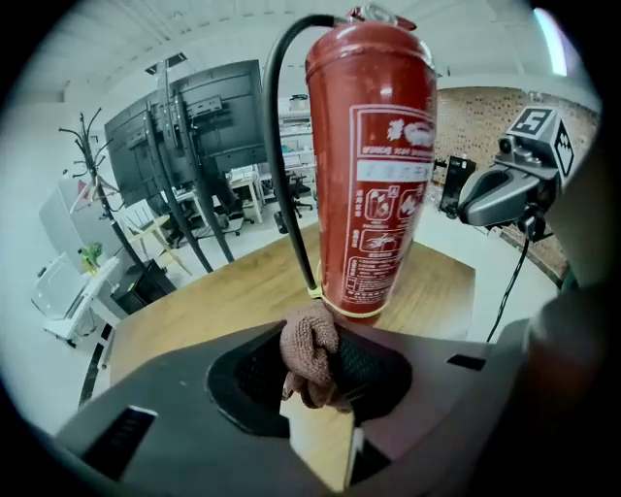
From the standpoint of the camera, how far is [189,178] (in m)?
0.701

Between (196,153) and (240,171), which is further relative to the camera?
(240,171)

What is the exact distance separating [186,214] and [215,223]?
6.744 ft

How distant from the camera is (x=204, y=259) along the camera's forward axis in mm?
940

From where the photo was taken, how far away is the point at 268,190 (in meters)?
3.116

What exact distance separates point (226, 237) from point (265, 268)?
2030 millimetres

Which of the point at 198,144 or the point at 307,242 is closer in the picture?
the point at 307,242

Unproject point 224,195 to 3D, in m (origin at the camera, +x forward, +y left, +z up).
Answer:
(1.825, 1.123, 0.663)

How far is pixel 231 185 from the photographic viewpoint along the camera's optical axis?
76.44 inches

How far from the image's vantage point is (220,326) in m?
0.273

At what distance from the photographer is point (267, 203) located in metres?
3.160

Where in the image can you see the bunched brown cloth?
(310,347)

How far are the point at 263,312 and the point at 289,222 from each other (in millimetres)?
240

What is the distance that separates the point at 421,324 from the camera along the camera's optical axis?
224 mm

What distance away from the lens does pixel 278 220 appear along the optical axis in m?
1.951

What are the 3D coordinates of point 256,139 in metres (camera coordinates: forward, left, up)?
(0.756, 0.299, 0.634)

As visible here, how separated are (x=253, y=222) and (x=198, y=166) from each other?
5.772ft

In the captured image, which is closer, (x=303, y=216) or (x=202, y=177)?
(x=202, y=177)
